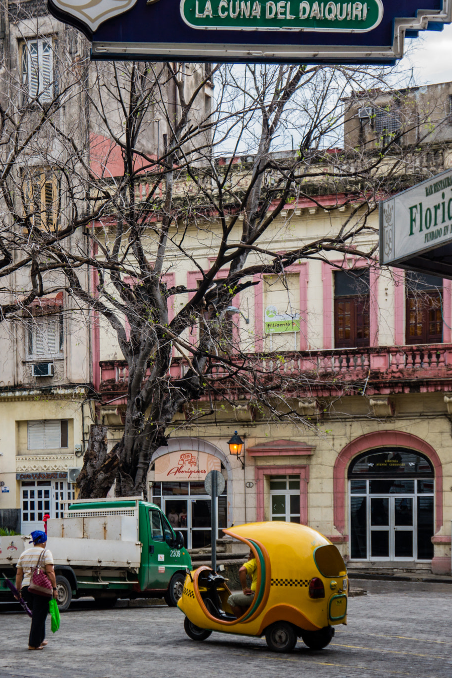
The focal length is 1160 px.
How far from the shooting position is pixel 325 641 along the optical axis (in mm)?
15546

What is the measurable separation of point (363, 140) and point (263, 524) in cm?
1002

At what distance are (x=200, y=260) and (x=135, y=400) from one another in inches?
576

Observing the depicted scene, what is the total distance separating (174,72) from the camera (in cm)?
2048

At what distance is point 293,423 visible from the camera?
32.8m

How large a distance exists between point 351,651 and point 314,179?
20.8 m

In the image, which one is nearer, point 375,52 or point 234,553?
point 375,52

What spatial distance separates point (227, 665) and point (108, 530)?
8.13 meters

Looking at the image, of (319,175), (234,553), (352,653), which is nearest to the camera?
(352,653)

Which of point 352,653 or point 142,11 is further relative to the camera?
point 352,653

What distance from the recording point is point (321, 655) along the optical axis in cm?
1529

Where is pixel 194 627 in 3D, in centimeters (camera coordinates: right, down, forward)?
(-44, 405, 1657)

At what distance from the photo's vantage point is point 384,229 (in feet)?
41.1

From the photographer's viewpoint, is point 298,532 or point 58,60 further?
point 58,60

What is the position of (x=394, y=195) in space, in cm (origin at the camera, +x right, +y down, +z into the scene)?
(180, -152, 1234)

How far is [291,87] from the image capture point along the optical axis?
20748 mm

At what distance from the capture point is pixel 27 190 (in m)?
33.2

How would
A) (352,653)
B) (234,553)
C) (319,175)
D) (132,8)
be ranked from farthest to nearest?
(234,553) → (319,175) → (352,653) → (132,8)

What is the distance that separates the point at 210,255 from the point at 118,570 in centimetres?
1609

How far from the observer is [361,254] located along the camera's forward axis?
21078 millimetres

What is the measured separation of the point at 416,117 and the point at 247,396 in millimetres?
13058

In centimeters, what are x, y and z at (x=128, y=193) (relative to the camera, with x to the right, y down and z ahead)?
(-185, -276, 2188)

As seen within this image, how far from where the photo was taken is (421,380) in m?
32.9
